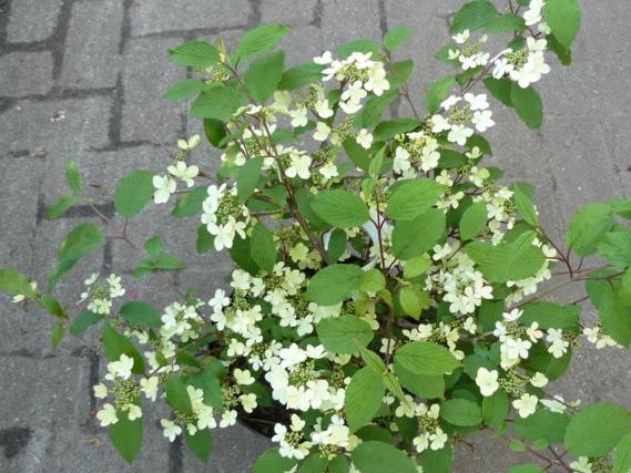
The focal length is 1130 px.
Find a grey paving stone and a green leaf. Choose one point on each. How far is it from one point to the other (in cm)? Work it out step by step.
Grey paving stone: pixel (150, 92), depth ≈ 135.7 cm
Green leaf: pixel (508, 258), depth ≈ 76.3 cm
Offset across the image ≈ 40.5 cm
Depth offset = 135.7 - 76.3 = 59.4 cm
Total distance = √(offset across the image² + depth offset²) = √(40.5² + 59.4²) = 71.9 cm
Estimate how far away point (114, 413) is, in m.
0.811
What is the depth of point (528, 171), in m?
1.289
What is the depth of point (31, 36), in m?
1.419
